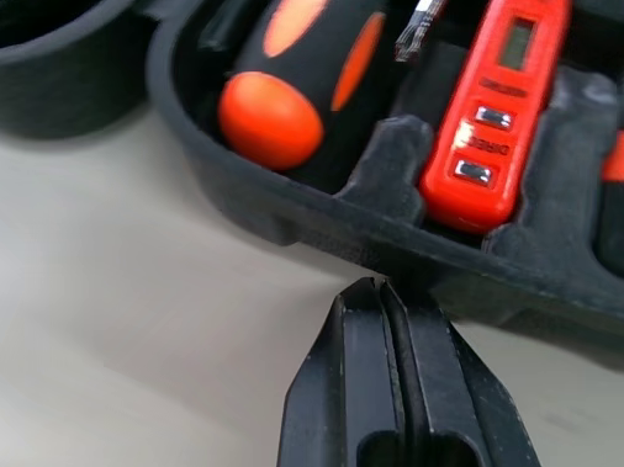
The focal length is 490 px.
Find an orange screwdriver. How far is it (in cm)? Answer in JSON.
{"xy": [303, 62], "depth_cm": 9.3}
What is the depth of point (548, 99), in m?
0.102
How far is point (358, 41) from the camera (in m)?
0.099
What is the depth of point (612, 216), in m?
0.092
